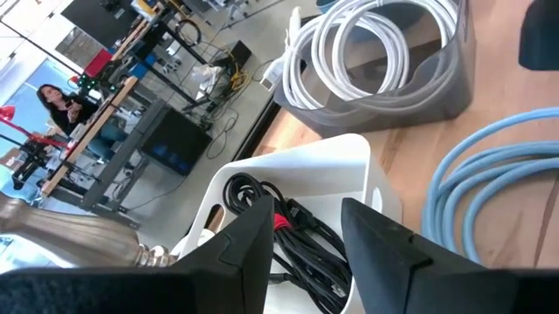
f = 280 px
**Question:** Is the gripper currently to the right of the white bin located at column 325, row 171, so that it must move left? True or false?
**Answer:** False.

**Question:** What distance is the white bin from the camera at? No need to be exact. Answer in a sentence.
**Answer:** The estimated depth of the white bin from the camera is 27 cm.

